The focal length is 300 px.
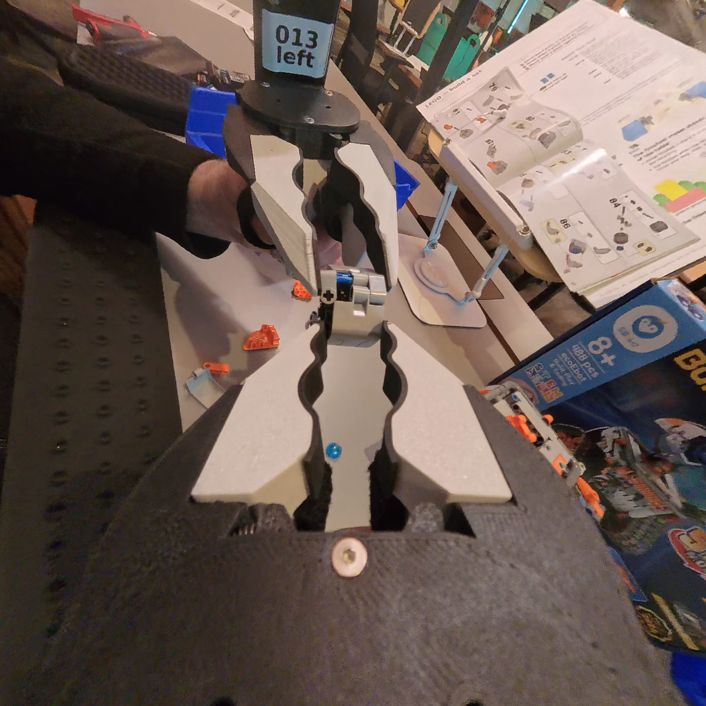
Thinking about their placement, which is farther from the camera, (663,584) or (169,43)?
(169,43)

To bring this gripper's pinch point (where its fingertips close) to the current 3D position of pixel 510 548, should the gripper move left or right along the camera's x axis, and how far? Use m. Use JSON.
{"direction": "right", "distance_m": 0.029}

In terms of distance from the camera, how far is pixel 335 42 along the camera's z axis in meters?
3.653

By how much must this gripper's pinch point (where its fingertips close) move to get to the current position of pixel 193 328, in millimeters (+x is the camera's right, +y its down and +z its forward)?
(-168, -11, 159)

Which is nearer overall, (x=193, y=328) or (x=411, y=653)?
(x=411, y=653)

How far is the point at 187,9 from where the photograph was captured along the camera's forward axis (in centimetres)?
85.7

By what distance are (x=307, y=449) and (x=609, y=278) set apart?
392 millimetres

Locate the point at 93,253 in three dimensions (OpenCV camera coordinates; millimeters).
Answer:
(-254, -98, 290)

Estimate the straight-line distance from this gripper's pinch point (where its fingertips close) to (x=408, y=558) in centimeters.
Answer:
11.5

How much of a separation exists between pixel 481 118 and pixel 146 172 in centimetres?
45.7

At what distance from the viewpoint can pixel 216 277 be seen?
0.358m

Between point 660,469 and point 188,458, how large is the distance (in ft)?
1.356

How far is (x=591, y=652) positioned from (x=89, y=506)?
263mm

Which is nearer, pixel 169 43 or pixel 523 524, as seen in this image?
pixel 523 524

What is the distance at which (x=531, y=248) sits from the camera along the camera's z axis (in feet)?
1.197

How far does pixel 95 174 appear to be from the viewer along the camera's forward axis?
263mm

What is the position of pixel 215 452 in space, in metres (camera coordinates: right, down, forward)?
(-0.033, 0.024, 0.071)

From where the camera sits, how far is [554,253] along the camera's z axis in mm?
339

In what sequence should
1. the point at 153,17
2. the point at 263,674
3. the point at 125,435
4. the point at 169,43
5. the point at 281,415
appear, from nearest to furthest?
the point at 263,674
the point at 281,415
the point at 125,435
the point at 169,43
the point at 153,17

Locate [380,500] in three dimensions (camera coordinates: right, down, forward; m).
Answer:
(0.026, 0.144, 0.289)

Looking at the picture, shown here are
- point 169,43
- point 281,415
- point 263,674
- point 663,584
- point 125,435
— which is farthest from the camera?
point 169,43

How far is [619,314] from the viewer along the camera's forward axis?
30.0 cm

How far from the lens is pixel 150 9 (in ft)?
2.465

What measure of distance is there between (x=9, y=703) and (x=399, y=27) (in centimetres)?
367.6

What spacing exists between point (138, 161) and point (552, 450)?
43.9 cm

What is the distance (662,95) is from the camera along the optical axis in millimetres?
363

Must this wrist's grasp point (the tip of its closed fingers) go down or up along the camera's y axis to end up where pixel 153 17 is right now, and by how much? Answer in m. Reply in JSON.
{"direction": "up", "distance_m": 0.811}
